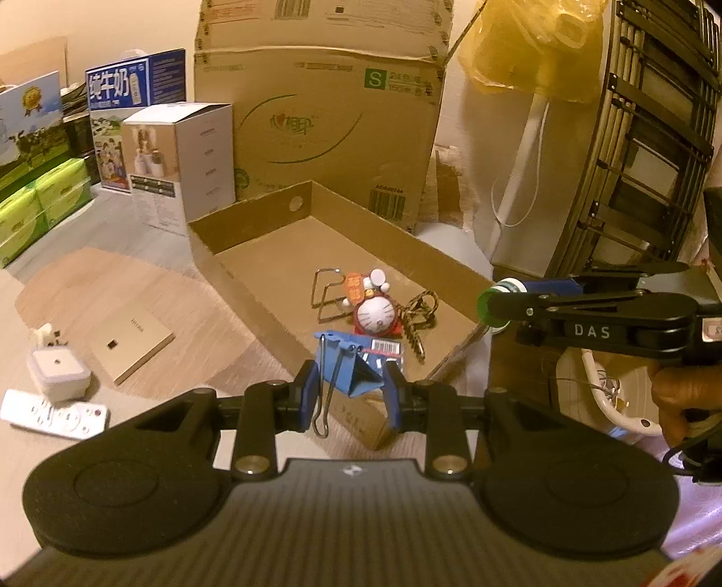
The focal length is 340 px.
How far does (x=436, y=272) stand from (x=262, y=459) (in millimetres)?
371

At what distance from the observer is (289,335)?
0.275 m

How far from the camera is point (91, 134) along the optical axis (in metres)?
0.519

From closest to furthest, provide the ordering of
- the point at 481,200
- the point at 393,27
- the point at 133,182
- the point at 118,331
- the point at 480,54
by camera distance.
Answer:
the point at 118,331, the point at 393,27, the point at 133,182, the point at 480,54, the point at 481,200

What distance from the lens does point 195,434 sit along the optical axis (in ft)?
0.230

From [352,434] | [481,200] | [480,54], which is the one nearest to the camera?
[352,434]

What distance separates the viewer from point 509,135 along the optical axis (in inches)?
35.29

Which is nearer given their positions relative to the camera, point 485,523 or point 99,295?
point 485,523

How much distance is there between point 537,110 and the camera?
2.253 feet

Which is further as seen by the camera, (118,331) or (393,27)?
(393,27)

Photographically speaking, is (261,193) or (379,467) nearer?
(379,467)

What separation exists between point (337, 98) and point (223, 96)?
197 millimetres

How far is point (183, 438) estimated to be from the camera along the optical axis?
66 millimetres

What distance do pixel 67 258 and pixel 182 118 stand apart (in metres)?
0.292

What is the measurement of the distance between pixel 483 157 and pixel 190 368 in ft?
3.359

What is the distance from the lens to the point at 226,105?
0.445 m

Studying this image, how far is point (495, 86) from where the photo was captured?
676 millimetres

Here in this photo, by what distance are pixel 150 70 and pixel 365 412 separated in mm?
576

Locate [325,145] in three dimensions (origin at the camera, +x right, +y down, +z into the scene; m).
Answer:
(-0.039, -0.206, 0.465)

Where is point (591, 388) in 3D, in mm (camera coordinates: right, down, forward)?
(558, 238, 611)

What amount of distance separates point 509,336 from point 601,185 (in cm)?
58.6

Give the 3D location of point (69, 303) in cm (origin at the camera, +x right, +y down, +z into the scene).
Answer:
(-38.0, 2.3, 33.3)

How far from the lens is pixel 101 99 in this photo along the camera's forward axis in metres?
0.439
